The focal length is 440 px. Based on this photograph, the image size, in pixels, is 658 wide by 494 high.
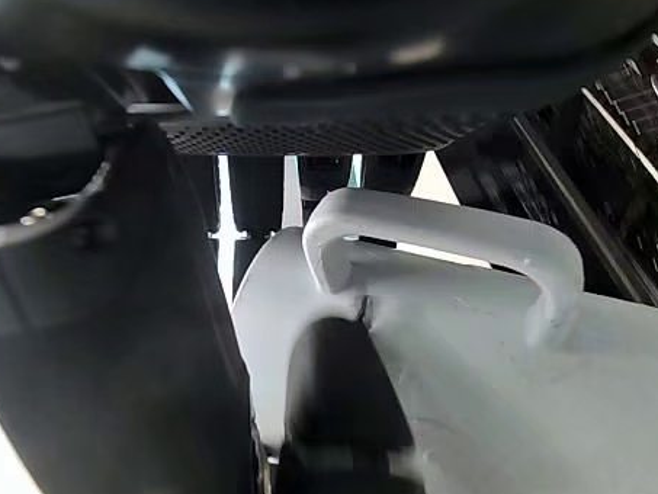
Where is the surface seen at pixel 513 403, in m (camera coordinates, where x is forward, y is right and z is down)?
(0.093, 0.039, 0.033)

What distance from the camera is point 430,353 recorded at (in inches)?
3.81

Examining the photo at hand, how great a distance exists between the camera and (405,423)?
7.3 cm

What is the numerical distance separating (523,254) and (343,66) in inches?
2.24

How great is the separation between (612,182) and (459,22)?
55.3 centimetres

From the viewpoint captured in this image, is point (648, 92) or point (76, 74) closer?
point (76, 74)

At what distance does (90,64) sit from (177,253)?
0.022m

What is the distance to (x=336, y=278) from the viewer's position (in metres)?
0.102

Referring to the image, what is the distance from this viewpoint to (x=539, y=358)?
0.095 metres

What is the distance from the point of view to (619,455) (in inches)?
3.52

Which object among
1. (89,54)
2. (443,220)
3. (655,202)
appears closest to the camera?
(89,54)

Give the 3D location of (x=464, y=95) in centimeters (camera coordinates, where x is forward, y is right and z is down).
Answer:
(5.8, 1.7, -1.9)

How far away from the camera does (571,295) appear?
0.094 metres

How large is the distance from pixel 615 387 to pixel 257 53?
3.73 inches

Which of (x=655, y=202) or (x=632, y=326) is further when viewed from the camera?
(x=655, y=202)

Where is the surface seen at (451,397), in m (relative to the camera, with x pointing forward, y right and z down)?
(0.094, 0.026, 0.033)

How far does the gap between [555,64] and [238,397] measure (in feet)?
0.193

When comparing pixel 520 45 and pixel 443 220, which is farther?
pixel 443 220

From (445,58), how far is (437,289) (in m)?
0.062

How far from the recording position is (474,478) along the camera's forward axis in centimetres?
9.3

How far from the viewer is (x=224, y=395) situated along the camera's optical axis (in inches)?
2.29

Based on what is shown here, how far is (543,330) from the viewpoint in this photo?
0.313ft

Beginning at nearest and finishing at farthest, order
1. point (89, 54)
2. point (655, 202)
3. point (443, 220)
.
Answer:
point (89, 54) < point (443, 220) < point (655, 202)
